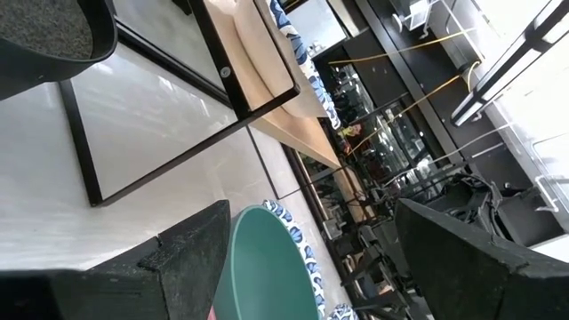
**Estimate the distance between the camera and the spot at 382,54.**
3.26 meters.

**How far back from the lens is the spot at 427,132?**
3.14 meters.

**Compute the norm of the vector from the spot at 427,132 to the spot at 500,128.**
0.75 meters.

**Assess if the spot at 151,78 is at a larger distance from the camera than the spot at 500,128. Yes or no?**
No.

